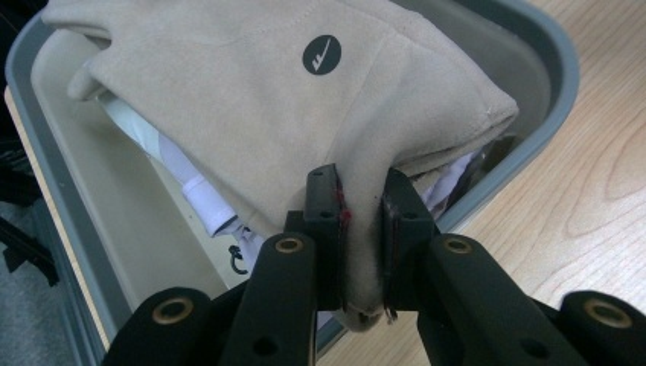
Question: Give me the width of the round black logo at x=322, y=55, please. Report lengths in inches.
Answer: I'd say 0.5 in.

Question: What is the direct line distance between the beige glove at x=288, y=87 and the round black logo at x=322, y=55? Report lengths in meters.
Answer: Approximately 0.017 m.

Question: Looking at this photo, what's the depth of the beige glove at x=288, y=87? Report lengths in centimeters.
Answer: It's 11.4 cm away.

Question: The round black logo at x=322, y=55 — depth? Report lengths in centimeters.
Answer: Somewhere near 11.6 cm.

